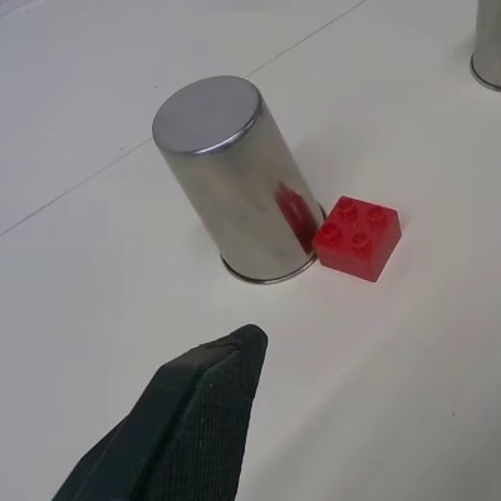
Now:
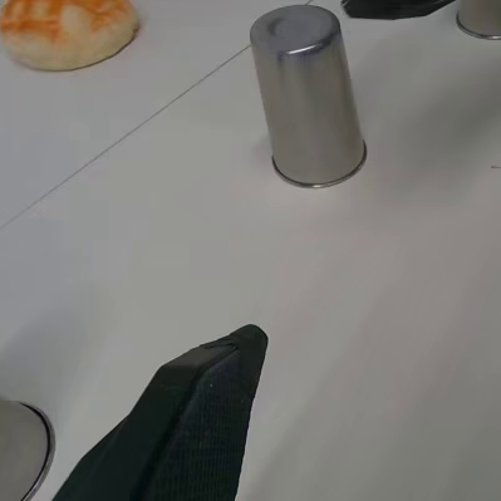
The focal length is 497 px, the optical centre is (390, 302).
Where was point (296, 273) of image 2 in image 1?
out of view
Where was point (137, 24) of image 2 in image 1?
out of view
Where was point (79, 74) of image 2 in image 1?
out of view
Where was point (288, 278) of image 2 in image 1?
[495, 145]
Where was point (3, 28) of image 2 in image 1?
out of view
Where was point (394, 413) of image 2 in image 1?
out of view
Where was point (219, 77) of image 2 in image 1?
out of view
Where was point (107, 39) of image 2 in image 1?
out of view
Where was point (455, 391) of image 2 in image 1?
out of view
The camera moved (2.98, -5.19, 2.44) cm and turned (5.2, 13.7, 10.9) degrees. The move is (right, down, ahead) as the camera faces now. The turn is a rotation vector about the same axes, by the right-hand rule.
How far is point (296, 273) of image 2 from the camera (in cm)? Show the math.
Match in image 1: out of view, so can't triangulate
Depth by eye: about 26.0 cm
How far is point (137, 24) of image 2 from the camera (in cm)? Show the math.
Match in image 1: out of view, so can't triangulate
Depth by eye: about 38.9 cm
